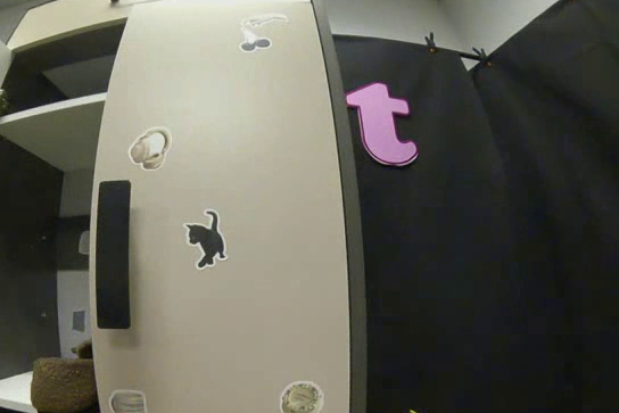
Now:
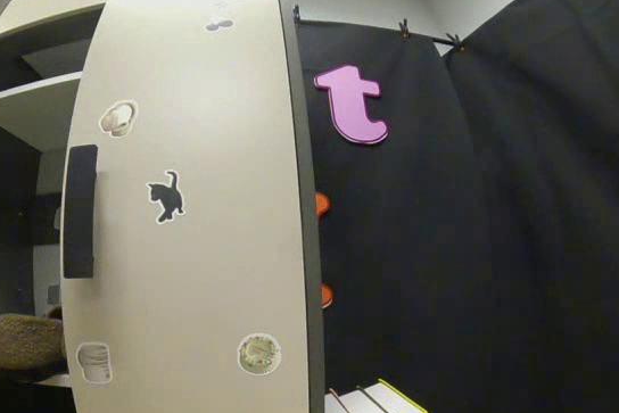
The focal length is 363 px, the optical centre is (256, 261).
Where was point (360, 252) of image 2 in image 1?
[390, 276]
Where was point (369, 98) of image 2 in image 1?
[398, 117]
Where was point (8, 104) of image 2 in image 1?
[27, 125]
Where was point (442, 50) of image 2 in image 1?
[468, 65]
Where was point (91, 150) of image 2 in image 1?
[123, 186]
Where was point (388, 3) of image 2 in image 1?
[411, 16]
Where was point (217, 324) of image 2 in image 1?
[259, 370]
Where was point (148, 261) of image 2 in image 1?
[186, 304]
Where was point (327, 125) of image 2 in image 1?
[357, 146]
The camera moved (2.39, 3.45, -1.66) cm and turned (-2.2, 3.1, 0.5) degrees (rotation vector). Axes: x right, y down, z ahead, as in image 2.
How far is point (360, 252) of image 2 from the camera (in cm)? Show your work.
In image 1: (390, 276)
Lens distortion: too large to triangulate
Depth ~ 87.3 cm
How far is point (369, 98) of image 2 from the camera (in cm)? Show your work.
In image 1: (398, 117)
Lens distortion: too large to triangulate
Depth ~ 90.7 cm
